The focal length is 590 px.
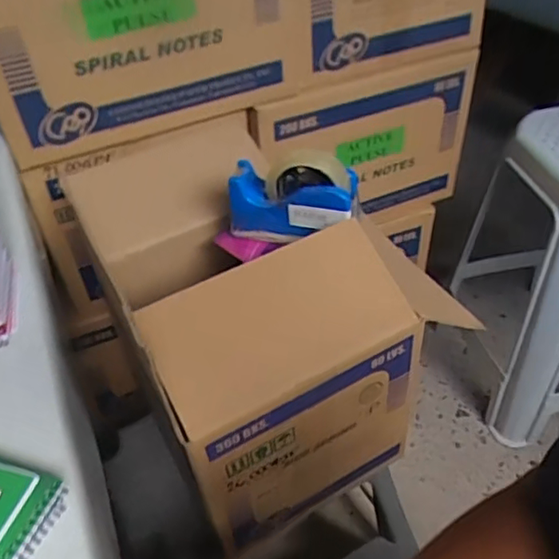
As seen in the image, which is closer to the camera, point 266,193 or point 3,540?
point 3,540

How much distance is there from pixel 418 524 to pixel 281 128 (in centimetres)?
81.3

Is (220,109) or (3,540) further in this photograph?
(220,109)

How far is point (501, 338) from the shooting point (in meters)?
1.48

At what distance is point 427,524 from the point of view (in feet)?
3.81

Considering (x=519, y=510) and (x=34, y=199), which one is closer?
(x=519, y=510)

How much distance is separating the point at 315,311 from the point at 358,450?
22.6 centimetres

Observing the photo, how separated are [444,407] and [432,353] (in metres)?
0.13

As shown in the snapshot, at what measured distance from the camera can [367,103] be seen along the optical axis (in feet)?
3.05

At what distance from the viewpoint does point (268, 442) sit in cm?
61.2

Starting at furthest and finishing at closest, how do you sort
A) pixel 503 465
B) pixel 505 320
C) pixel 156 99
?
pixel 505 320
pixel 503 465
pixel 156 99

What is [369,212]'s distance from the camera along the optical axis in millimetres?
1093

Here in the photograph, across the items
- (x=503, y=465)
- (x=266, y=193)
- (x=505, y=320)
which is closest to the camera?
(x=266, y=193)

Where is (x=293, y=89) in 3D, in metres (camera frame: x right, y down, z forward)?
(0.021, -0.279, 0.862)

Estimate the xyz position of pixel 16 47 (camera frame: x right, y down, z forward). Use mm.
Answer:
(-303, -267, 675)

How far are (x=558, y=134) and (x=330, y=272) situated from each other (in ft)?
2.16

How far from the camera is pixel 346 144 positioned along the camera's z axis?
0.95 metres

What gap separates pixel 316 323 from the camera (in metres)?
0.60

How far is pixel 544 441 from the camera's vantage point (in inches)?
48.43

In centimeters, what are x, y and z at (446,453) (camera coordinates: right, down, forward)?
(35.7, 37.4, 125.7)

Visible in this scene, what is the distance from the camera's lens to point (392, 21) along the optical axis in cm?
83.4

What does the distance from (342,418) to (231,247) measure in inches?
10.05

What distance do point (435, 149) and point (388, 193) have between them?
0.12 meters
